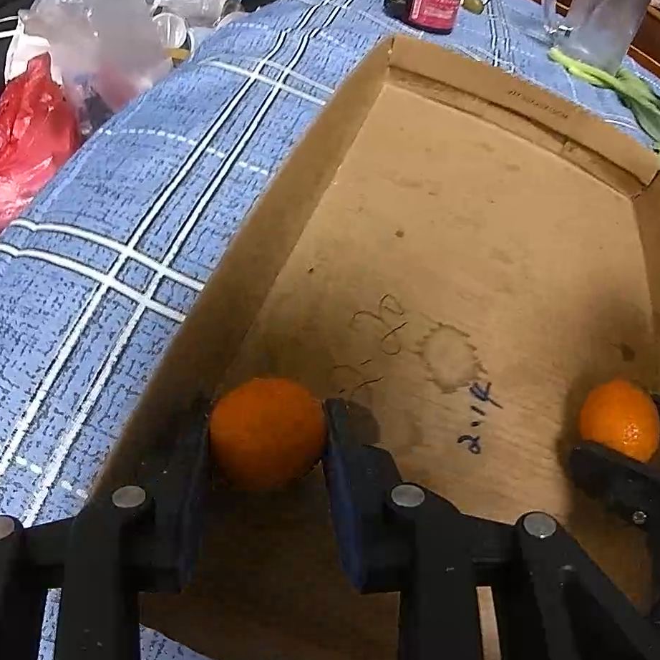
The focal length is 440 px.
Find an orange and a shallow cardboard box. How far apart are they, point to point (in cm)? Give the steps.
Orange: pixel (268, 426), depth ~ 10.0 cm
Shallow cardboard box: pixel (463, 252), depth ~ 17.9 cm
Offset in the image plane ~ 9.9 cm
Depth offset = 17.9 - 10.0 = 7.9 cm
Total distance = sqrt(offset in the image plane**2 + depth offset**2) = sqrt(9.9**2 + 7.9**2) = 12.7 cm
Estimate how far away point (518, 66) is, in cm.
30.4
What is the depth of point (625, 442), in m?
0.105
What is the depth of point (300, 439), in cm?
10.1
